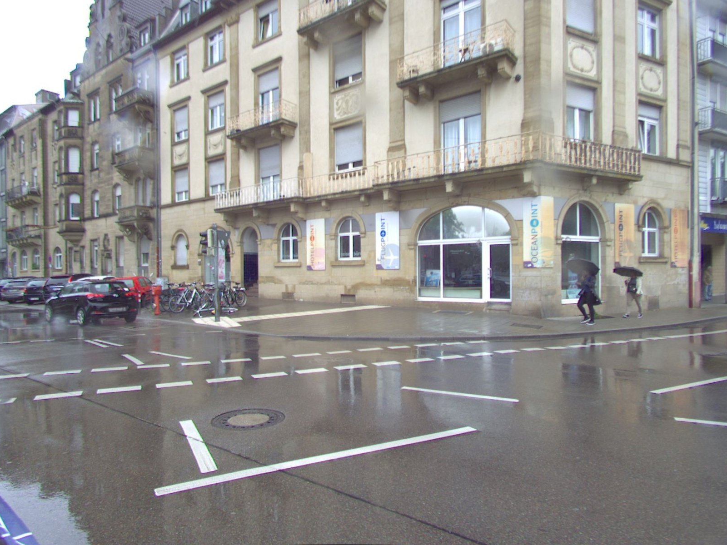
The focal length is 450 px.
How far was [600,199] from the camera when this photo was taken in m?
15.9

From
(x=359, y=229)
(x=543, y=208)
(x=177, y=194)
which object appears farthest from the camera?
(x=177, y=194)

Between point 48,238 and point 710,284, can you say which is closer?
point 710,284

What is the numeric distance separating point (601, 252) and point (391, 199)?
761 centimetres

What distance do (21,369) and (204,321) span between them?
8069 millimetres

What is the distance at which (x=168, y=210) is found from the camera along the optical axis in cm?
2738

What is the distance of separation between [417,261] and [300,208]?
20.2 feet

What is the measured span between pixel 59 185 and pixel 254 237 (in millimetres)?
21857

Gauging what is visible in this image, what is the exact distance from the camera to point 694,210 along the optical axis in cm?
1850

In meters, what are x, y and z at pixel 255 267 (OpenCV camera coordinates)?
(-5.84, -0.27, 24.09)

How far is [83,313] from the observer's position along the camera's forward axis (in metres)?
13.5

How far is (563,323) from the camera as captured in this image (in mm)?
13645

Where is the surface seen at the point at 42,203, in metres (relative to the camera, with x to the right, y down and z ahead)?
(-28.42, -5.92, 38.94)

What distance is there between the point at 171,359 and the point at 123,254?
8.99 metres

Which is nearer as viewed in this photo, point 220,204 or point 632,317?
point 632,317

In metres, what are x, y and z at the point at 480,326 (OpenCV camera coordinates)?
(3.99, 1.81, 15.80)

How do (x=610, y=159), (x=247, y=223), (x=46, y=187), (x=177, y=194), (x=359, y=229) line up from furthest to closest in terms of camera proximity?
1. (x=46, y=187)
2. (x=177, y=194)
3. (x=247, y=223)
4. (x=359, y=229)
5. (x=610, y=159)

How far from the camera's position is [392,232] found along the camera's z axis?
58.1 feet

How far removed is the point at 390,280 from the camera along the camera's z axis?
17.8 metres

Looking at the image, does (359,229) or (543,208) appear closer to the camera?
(543,208)

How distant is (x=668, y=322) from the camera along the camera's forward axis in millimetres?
14634

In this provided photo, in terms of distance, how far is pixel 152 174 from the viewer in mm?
28475

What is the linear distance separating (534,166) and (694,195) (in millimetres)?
9322
